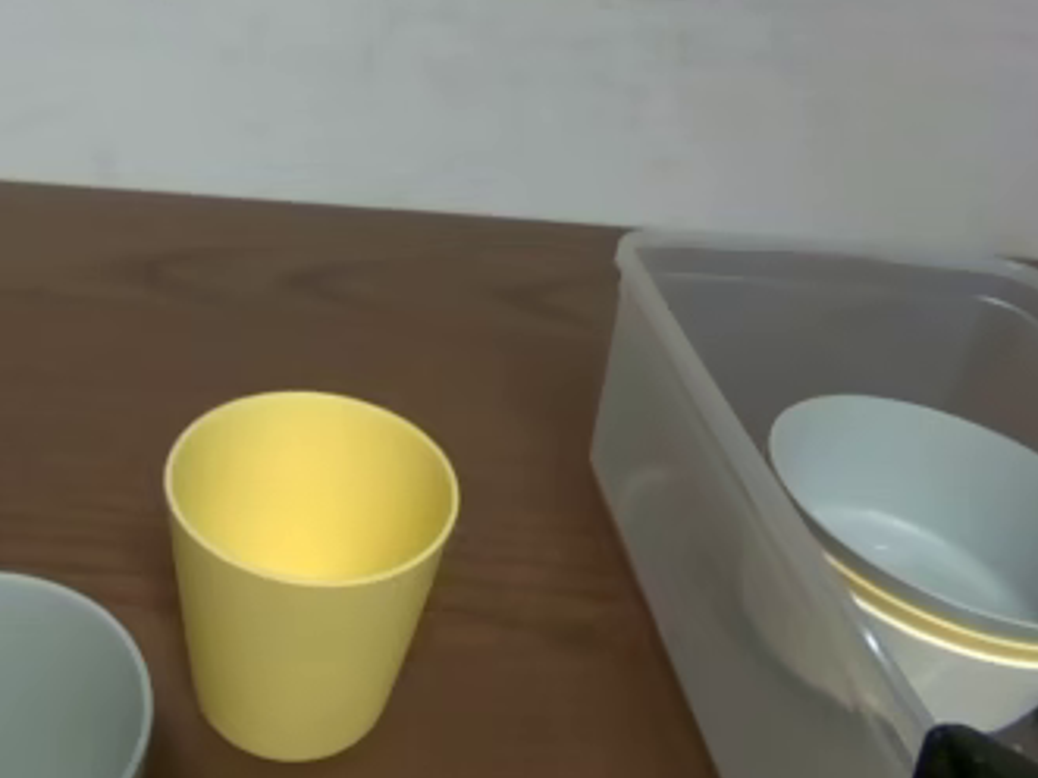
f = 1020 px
If this image were projected onto a see-through screen, is the yellow cup on the right or left for viewers behind the screen? Format: JSON
=> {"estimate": "right"}
If the yellow cup is the target, which direction of camera turn would worsen the aim, left or right? Format: JSON
=> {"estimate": "right"}
